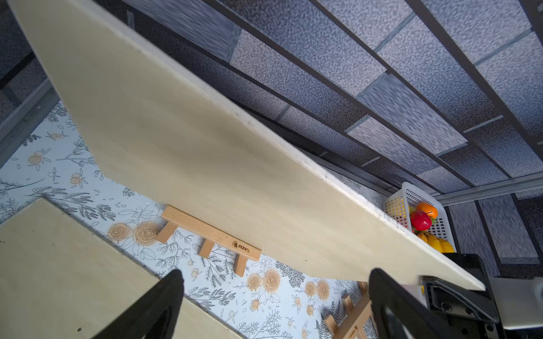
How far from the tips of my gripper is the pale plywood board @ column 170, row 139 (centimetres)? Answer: ~12.2 cm.
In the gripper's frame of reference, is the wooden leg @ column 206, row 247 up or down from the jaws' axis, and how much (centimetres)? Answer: Down 20.6 cm.
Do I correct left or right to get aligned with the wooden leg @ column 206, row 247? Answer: Left.
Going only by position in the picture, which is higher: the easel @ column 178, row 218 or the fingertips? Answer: The easel @ column 178, row 218.
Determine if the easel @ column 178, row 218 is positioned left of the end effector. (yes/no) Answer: Yes.
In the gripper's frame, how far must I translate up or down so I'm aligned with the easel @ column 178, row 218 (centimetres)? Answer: Down 11.9 cm.
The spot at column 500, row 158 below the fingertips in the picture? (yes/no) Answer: No.
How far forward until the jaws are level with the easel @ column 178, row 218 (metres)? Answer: ~0.179 m.
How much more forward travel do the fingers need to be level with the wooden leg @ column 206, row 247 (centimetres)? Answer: ~20.0 cm.
